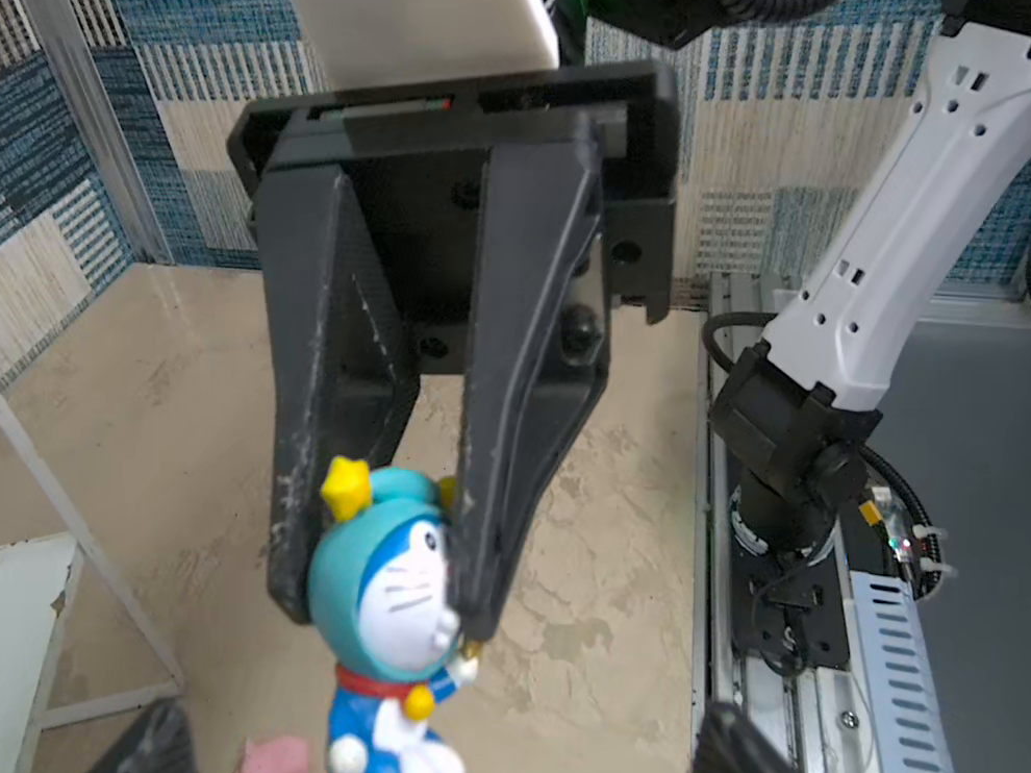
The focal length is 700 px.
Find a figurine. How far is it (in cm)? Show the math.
Location: (383, 615)
Edges: (325, 639), (459, 625)
Size in the image = sqrt((459 - 325)^2 + (639 - 625)^2) = 135 px
Real size: about 2.1 cm
Depth = focal length * real size / size in the image = 700 * 2.1 / 135 = 10.9 cm
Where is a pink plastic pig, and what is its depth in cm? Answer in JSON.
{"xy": [273, 771], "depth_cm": 41.7}
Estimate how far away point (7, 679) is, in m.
0.33
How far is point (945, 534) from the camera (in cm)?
50.4
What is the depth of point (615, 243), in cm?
16.5
